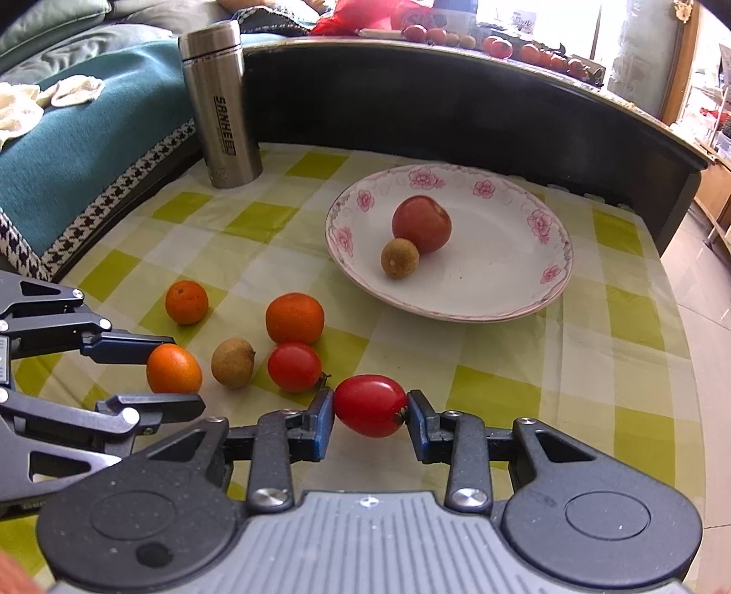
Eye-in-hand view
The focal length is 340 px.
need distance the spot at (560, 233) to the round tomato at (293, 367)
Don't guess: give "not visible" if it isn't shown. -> 213 millimeters
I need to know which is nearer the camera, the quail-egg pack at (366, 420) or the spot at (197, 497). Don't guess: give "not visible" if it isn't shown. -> not visible
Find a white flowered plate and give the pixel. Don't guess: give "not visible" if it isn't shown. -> (502, 297)
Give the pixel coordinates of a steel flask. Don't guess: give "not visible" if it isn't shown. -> (224, 105)
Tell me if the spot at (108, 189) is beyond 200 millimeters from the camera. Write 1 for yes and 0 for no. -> 1
